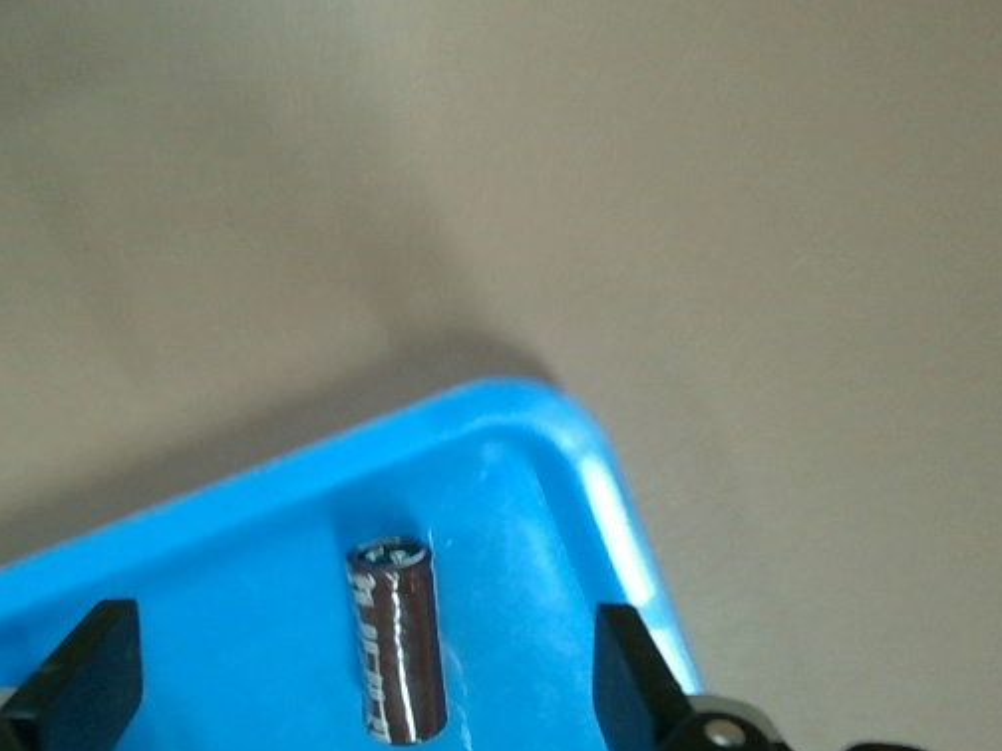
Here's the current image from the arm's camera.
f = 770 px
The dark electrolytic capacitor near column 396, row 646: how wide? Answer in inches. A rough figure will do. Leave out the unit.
1
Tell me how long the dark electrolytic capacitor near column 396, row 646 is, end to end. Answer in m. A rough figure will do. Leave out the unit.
0.07
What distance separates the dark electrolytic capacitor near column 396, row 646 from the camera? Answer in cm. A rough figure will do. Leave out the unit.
24
